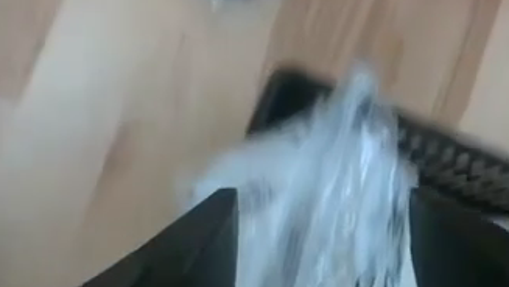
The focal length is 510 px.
In the left-right direction, the black tray at (470, 173) is displaced from the claw by 0.06 m to the right.
The black tray at (470, 173) has a depth from the camera of 0.20 m.
